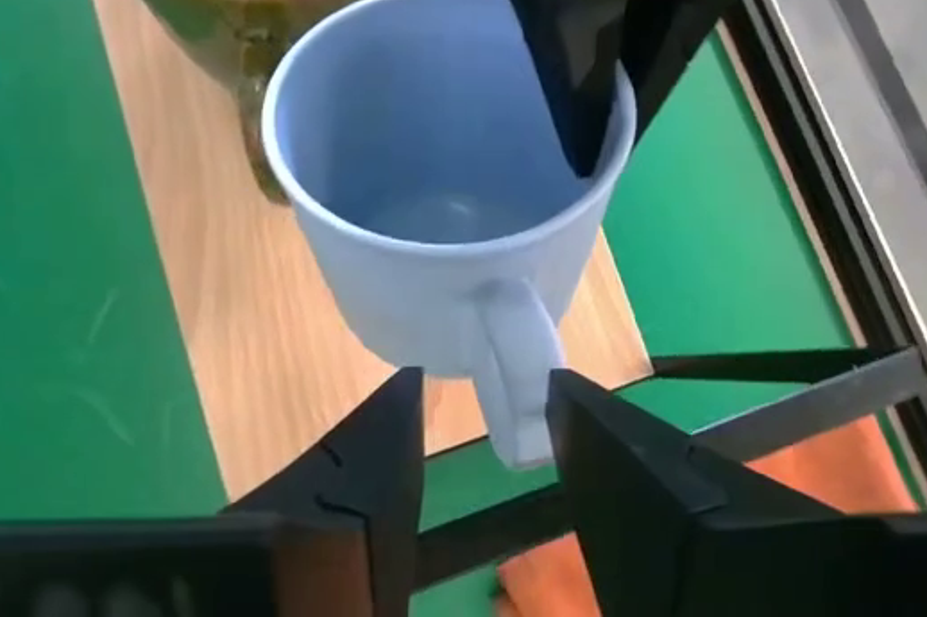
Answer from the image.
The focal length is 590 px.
<question>Exercise: find the lateral displacement from the fingertips to the pale mug at (446,211). (in centimetres) Answer in a sentence.</question>
<answer>That's 1.1 cm to the left.</answer>
<question>side-to-side offset of the brown-gold mug at (237,16) from fingertips
(in centimetres) Tell me briefly.</question>
<answer>Probably 6.9 cm to the left.</answer>
<question>Does the TCP fall short of the brown-gold mug at (237,16) after 10 cm along its heading? Return a boolean.</question>
<answer>false</answer>
